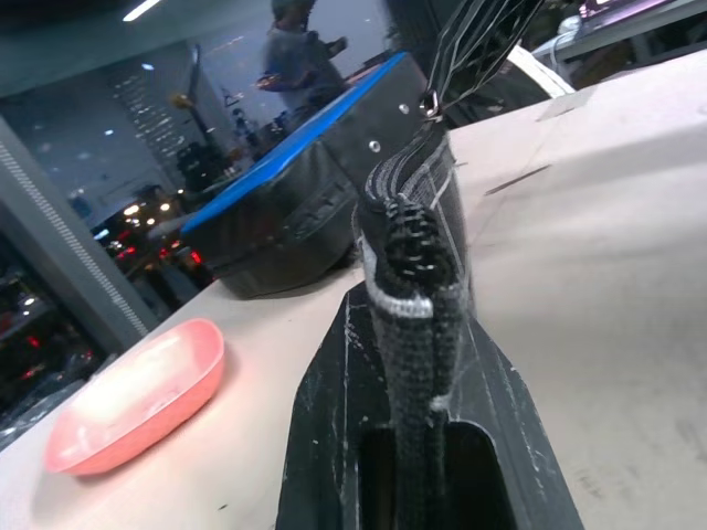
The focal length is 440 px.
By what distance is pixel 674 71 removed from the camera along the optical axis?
502 millimetres

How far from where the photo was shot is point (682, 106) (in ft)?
1.343

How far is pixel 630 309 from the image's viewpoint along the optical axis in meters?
0.224

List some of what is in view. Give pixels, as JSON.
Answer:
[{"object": "fabric", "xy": [414, 277]}]

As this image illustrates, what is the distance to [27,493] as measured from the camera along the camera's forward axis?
38.3 cm

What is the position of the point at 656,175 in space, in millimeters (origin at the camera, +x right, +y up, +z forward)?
(228, 69, 324)

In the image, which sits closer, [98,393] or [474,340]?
[474,340]

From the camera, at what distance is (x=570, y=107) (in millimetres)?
576

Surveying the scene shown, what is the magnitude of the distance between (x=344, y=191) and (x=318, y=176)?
34 millimetres

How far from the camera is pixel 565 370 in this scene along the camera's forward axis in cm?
21.2

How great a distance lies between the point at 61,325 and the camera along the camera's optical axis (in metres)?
0.925

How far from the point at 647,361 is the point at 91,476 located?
40.5 cm

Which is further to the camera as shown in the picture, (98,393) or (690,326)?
(98,393)

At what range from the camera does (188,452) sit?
31.6cm

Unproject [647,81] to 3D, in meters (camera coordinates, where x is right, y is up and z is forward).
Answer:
(0.352, 0.224, 0.517)

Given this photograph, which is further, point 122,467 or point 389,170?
point 122,467

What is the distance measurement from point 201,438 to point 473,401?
1.018ft

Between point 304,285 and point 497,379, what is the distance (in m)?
0.413
